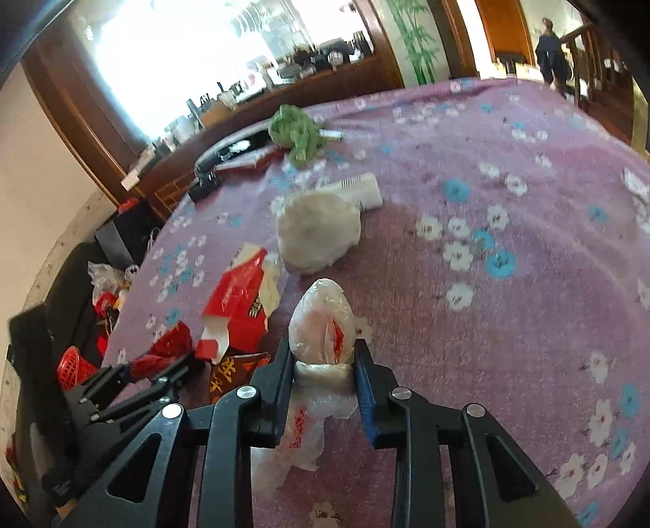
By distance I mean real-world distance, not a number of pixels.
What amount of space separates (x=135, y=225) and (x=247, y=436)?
1.278 metres

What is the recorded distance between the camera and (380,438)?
64mm

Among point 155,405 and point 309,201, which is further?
point 309,201

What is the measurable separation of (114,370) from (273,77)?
81.6 cm

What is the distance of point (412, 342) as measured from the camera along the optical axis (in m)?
0.135

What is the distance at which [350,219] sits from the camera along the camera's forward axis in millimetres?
167

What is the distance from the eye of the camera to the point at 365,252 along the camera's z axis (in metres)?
0.189

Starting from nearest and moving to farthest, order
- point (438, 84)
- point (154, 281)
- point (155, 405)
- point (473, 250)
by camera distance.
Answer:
point (155, 405)
point (473, 250)
point (154, 281)
point (438, 84)

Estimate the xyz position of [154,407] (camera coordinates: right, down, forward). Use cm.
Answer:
(-9.8, 7.5, 10.9)

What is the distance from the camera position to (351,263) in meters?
0.188

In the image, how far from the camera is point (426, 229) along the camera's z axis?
0.591ft

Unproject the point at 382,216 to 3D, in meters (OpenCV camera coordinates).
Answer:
(0.053, -0.055, 0.206)

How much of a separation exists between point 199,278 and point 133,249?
40.31 inches

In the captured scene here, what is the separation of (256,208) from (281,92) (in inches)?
20.15

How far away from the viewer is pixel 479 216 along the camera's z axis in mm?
165

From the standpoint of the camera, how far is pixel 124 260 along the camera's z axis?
92.6 centimetres

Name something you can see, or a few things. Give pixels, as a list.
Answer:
- clear plastic bag (322,332)

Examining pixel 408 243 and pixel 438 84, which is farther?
pixel 438 84
